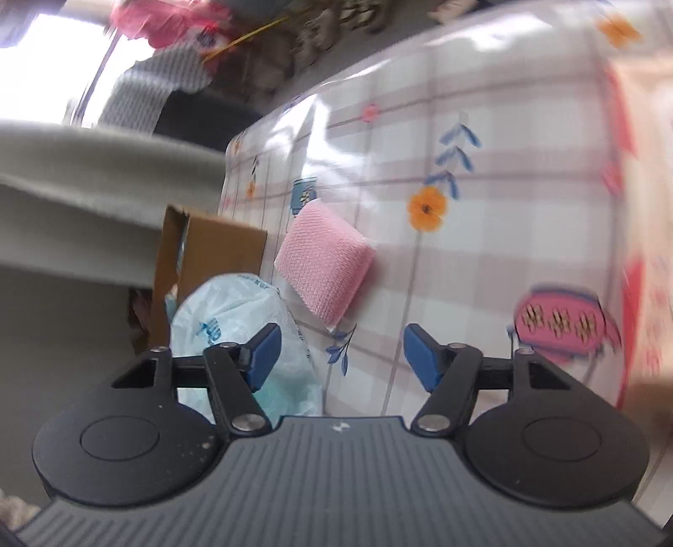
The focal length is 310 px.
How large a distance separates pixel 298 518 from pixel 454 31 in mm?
327

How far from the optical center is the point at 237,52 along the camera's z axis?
148.3 cm

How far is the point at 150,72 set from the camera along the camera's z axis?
0.932 meters

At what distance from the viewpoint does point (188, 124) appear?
1.092 metres

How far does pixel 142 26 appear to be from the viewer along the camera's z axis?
42.80 inches

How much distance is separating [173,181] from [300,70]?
0.863 metres

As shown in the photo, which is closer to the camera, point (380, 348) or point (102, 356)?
point (380, 348)

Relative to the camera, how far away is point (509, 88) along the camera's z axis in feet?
0.603

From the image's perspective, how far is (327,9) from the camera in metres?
1.179

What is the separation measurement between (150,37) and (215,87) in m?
0.539

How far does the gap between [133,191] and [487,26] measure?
1.077m

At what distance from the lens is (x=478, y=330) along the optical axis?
0.191 metres

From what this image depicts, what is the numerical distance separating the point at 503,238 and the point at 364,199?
0.452ft

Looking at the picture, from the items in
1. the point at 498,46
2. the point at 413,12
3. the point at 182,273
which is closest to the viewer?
the point at 498,46

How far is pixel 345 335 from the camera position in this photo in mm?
281

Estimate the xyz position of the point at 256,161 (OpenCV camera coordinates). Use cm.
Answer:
(-14.2, -16.1, 49.0)

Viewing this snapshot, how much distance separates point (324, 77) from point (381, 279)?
1.217 m

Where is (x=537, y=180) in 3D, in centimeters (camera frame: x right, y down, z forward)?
(12.5, -5.0, 17.0)

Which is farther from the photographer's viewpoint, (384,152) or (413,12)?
(413,12)

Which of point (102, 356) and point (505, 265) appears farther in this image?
point (102, 356)

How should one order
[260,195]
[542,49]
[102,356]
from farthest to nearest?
1. [102,356]
2. [260,195]
3. [542,49]

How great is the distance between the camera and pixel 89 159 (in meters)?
0.739

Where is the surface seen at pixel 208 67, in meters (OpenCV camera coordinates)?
(-0.748, -1.066, 1.410)
